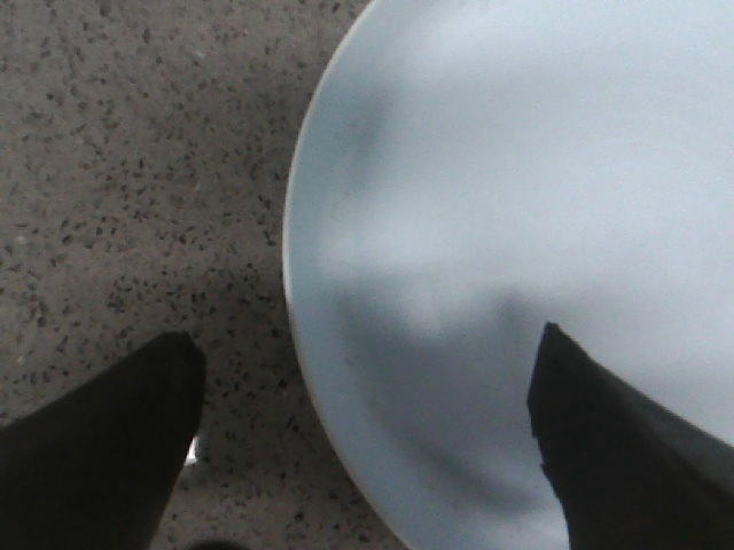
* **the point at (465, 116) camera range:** 0.150m
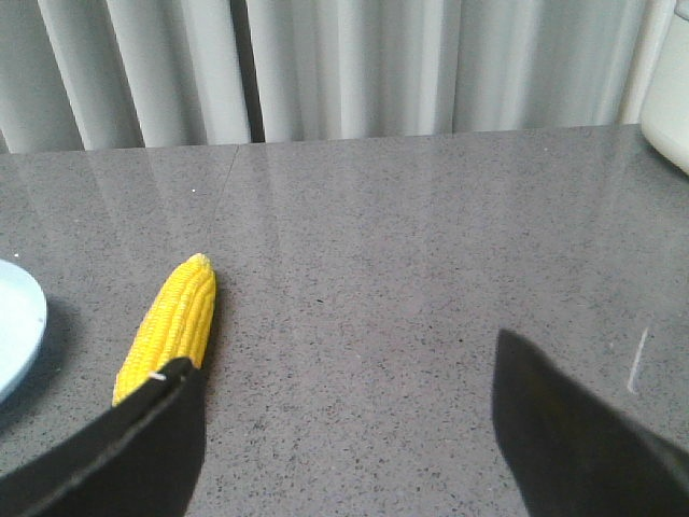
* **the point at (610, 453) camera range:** 0.073m
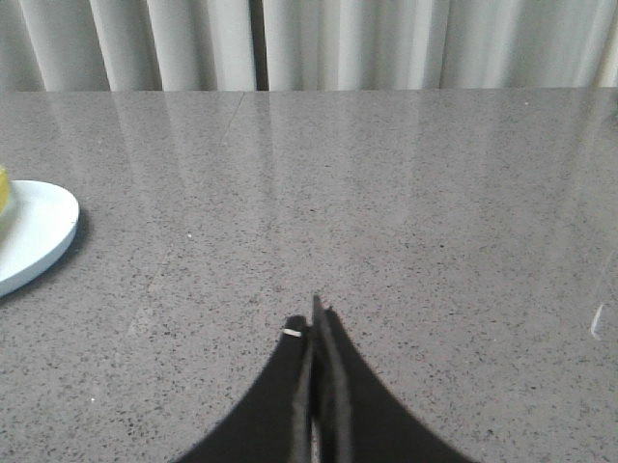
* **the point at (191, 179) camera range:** 0.517m
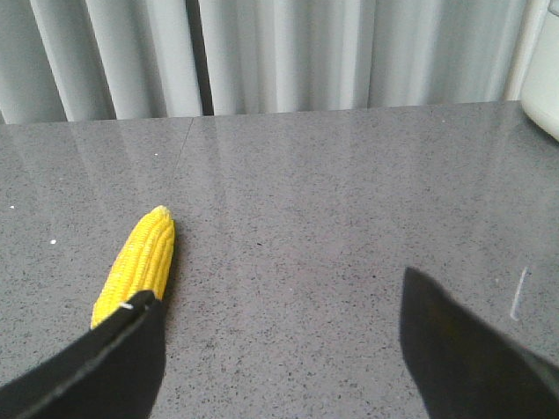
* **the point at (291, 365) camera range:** 0.348m
